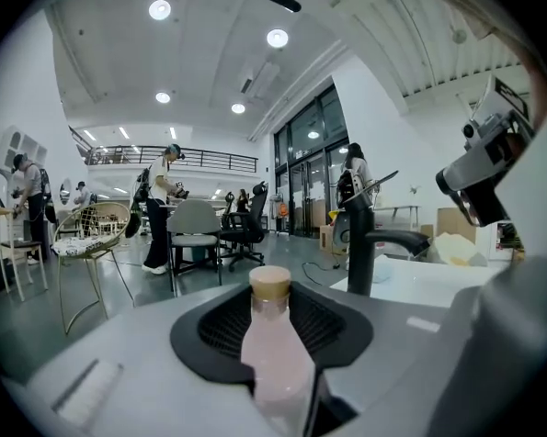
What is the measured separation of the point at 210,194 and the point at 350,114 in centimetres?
575.7

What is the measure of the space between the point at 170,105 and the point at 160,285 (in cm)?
653.9

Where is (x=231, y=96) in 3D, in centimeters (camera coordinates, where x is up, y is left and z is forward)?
(480.1, 165.6, 427.5)

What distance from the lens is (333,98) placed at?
3290 millimetres

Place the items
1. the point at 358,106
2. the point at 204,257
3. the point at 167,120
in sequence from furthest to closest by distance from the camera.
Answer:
the point at 167,120 > the point at 358,106 > the point at 204,257

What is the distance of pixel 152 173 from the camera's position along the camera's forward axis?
49.46 inches

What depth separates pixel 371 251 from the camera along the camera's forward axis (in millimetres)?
183

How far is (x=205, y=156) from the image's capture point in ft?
17.526

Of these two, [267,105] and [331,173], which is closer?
[331,173]

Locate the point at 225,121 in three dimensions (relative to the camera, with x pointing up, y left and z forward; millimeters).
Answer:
(4428, 2172, 5370)

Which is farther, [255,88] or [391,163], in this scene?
[255,88]

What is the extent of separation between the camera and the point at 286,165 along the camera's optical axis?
5.254m

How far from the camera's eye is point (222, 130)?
18.861 feet

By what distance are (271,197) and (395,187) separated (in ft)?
12.998

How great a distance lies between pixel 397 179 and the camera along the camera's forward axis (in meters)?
1.871

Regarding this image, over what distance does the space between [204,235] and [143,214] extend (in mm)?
5071

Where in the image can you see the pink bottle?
(274,352)

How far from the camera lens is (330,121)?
3530mm
